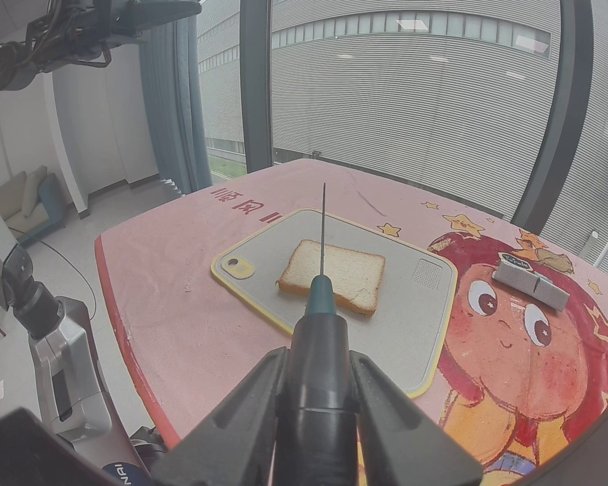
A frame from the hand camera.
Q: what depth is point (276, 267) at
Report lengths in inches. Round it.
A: Approximately 10 inches
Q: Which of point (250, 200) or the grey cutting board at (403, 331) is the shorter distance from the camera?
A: The grey cutting board at (403, 331)
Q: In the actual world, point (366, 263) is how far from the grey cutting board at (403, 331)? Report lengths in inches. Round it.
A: Approximately 3 inches
